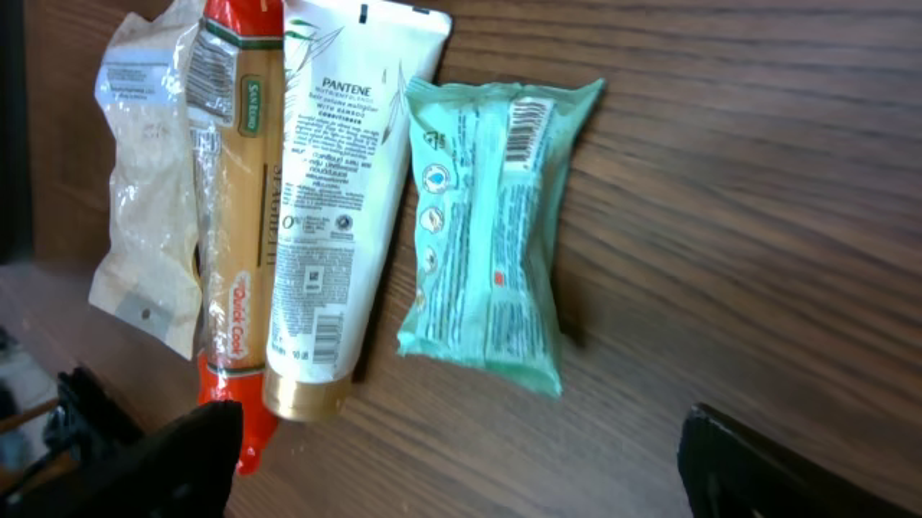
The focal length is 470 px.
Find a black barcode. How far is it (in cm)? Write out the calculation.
Position in the image: (327, 337)
Endpoints: (325, 362), (330, 315)
Size in pixels = sqrt((330 - 325)**2 + (362 - 315)**2) = 47 px
Real size ~ 2.5 cm
Depth = focal length * real size / size in pixels = 470 * 2.5 / 47 = 25.0 cm
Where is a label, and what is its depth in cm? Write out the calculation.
Position in the image: (139, 76)
Endpoints: (138, 49), (138, 102)
Size in pixels = 102 - 49 = 53 px
Real size ~ 3.3 cm
Depth = focal length * real size / size in pixels = 470 * 3.3 / 53 = 29.3 cm
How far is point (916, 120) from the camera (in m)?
0.142
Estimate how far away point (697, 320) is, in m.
0.181
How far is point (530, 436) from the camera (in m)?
0.227
